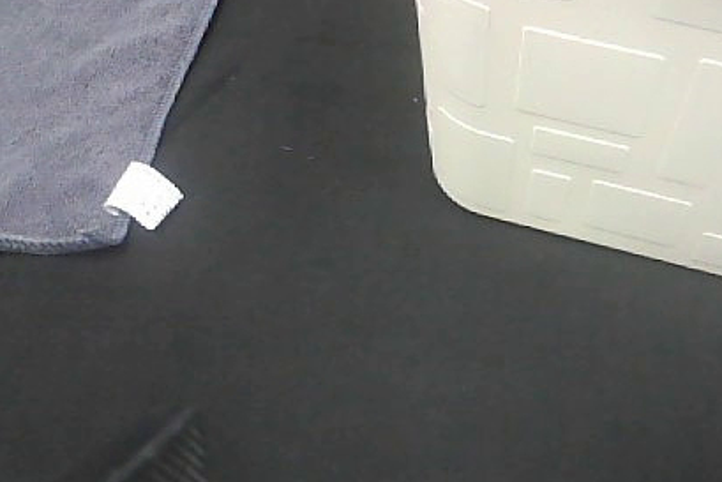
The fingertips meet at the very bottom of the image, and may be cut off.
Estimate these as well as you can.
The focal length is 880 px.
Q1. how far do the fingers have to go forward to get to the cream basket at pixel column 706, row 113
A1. 18.6 centimeters.

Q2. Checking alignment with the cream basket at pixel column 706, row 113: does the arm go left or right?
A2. Right.

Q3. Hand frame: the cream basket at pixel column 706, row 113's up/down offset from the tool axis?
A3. Up: 0.7 centimeters.

